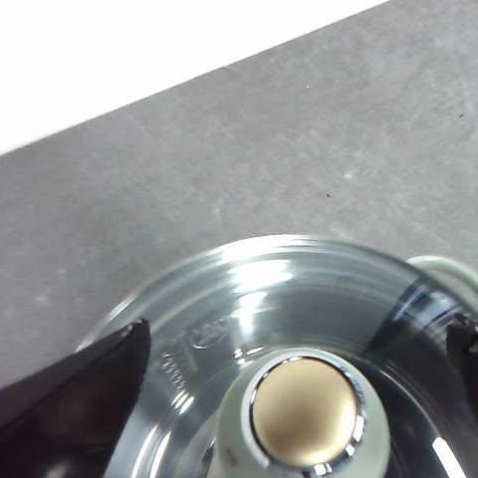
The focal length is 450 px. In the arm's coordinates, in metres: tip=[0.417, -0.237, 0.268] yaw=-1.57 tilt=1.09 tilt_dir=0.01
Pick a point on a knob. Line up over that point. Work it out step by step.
Knob: at (304, 412)
Where the gripper would land: (307, 425)
Offset right in the image ≈ -0.001 m
Offset up in the image ≈ 0.004 m
Image right, in the arm's axes = (cos(yaw), sin(yaw)) = (cos(-1.57), sin(-1.57)) = (0.001, -1.000)
Image up, in the arm's axes = (-sin(yaw), cos(yaw)) = (1.000, 0.001)
Move = offset right × image right + offset up × image up = -0.001 × (0.001, -1.000) + 0.004 × (1.000, 0.001) = (0.004, 0.001) m
Target = tip + move = (0.417, -0.237) + (0.004, 0.001) = (0.421, -0.236) m
Length of the move = √(0.004² + 0.001²) = 0.004 m
Lined up to begin with (within 0.02 m)? 0.004 < 0.02, so yes
